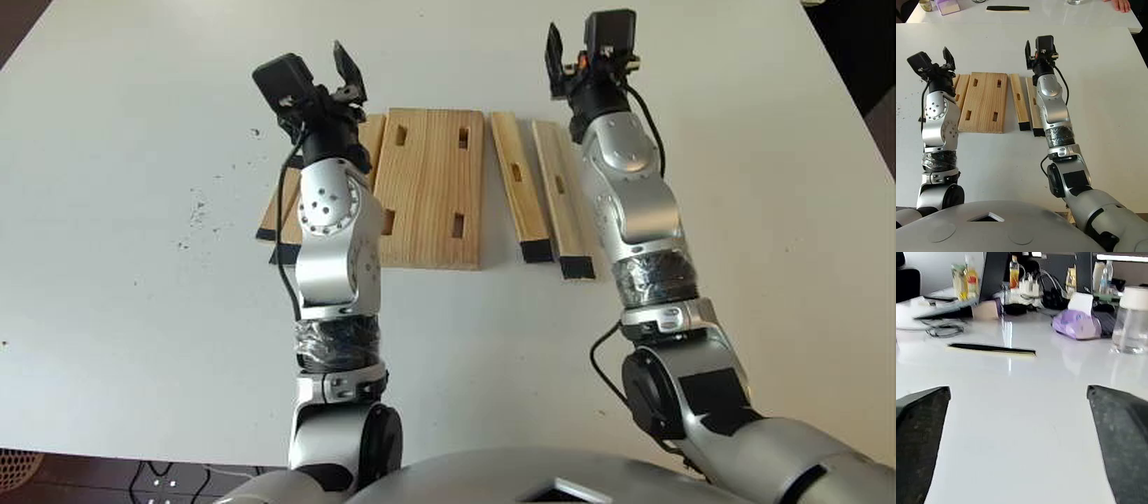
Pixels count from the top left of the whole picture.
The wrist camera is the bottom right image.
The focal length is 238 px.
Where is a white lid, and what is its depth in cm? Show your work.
Pixel: (1139, 298)
Edges: (1138, 309), (1140, 287)
Apparent span = sqrt((1140 - 1138)^2 + (309 - 287)^2) = 22 px
Actual span: about 5.0 cm
Depth = focal length * actual span / apparent span = 238 * 5.0 / 22 = 54.1 cm
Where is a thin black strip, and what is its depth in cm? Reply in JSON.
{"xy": [991, 349], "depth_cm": 57.7}
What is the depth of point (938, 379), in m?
0.433
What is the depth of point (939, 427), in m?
0.093
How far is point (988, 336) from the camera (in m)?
0.675
